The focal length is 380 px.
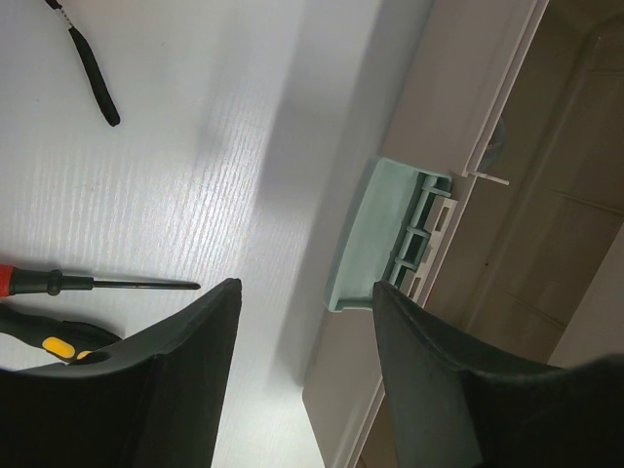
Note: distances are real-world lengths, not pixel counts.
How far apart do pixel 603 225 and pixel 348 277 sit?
25.7 centimetres

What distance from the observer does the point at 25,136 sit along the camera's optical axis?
209mm

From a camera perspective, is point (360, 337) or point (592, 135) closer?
point (360, 337)

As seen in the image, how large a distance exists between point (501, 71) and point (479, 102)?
0.058 ft

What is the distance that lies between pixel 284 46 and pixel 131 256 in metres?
0.174

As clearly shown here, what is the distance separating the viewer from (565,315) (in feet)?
1.110

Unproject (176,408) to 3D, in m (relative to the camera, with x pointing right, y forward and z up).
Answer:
(-0.030, 0.082, -0.036)

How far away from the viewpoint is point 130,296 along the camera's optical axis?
0.266m

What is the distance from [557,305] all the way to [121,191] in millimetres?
375

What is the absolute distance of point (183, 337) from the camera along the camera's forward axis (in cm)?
8.8

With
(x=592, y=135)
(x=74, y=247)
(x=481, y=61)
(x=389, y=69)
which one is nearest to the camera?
(x=481, y=61)

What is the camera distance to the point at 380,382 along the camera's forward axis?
0.787 feet

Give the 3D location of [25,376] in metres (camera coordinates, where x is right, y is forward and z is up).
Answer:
(-0.032, 0.041, -0.015)

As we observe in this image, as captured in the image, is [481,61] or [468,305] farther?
[468,305]

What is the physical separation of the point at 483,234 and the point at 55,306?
0.375 m

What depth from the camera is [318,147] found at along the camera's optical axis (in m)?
0.281

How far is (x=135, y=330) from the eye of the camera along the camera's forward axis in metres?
0.276

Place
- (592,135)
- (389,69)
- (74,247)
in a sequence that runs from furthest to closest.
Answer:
(592,135) > (389,69) > (74,247)

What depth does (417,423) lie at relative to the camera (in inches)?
3.46

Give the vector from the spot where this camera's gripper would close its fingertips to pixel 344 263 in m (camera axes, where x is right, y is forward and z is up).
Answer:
(0.020, 0.056, 0.006)

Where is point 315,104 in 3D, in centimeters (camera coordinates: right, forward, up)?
(0.0, 26.8, 9.6)

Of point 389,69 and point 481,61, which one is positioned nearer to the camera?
point 481,61

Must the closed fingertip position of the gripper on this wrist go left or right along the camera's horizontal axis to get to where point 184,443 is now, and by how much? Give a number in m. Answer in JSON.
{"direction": "left", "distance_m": 0.026}

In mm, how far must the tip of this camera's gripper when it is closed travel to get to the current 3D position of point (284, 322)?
188

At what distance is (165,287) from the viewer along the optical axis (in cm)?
27.1

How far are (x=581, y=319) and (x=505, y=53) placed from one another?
194 mm

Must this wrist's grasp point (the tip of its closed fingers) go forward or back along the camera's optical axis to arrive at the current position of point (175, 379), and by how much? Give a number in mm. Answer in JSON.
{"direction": "back", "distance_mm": 68}
